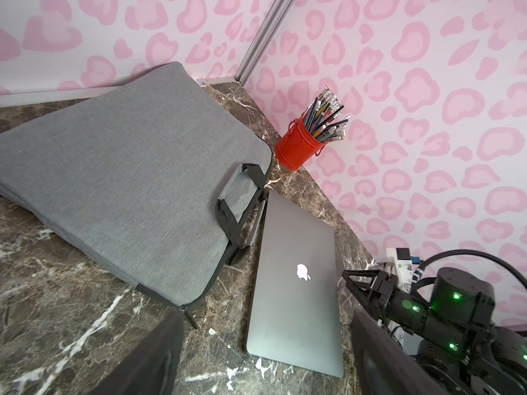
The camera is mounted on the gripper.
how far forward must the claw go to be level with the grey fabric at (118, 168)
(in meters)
Something like 0.243m.

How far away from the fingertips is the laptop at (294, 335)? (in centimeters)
34.0cm from the fingertips.

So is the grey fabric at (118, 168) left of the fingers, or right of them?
Left, that's it.

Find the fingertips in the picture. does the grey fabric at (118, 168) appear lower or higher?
The grey fabric at (118, 168) is higher in the picture.

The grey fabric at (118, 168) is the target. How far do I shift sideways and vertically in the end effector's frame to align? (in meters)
Move 0.215m left and 0.022m down.

